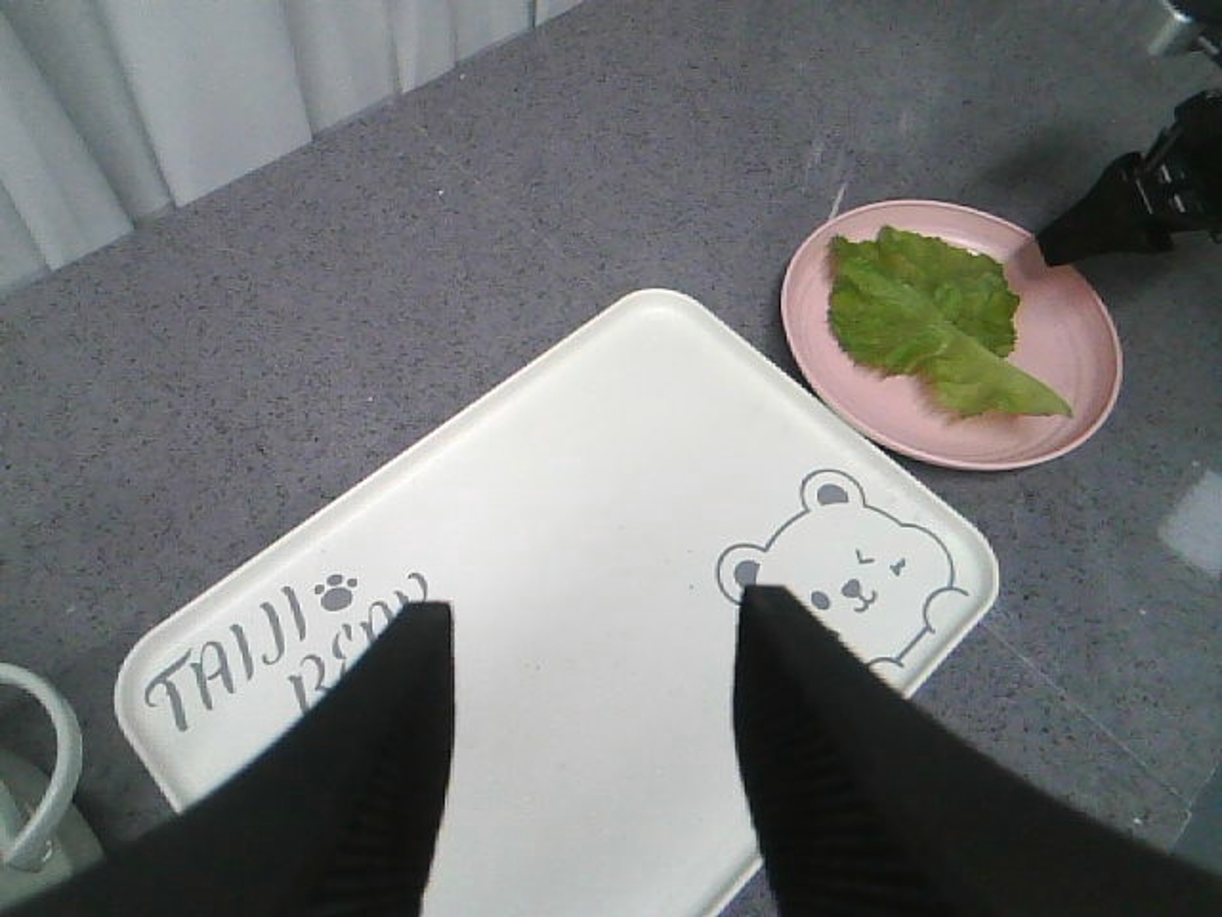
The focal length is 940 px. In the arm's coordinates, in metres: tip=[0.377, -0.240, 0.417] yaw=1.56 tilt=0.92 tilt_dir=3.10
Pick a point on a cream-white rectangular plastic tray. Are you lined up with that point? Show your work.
Cream-white rectangular plastic tray: at (592, 514)
Spot straight below the gripper: (531, 893)
Error right in the image ≈ 0.028 m
Error up in the image ≈ 0.180 m
Image right, in the arm's axes = (cos(yaw), sin(yaw)) = (cos(1.56), sin(1.56)) = (0.011, 1.000)
Image up, in the arm's axes = (-sin(yaw), cos(yaw)) = (-1.000, 0.011)
Move = error right × image right + error up × image up = 0.028 × (0.011, 1.000) + 0.180 × (-1.000, 0.011) = (-0.180, 0.030) m
Target = tip + move = (0.377, -0.240) + (-0.180, 0.030) = (0.197, -0.210) m
Distance to move = √((-0.180)² + 0.030²) = 0.182 m
Lined up (within 0.02 m)? 0.182 ≥ 0.02, so no
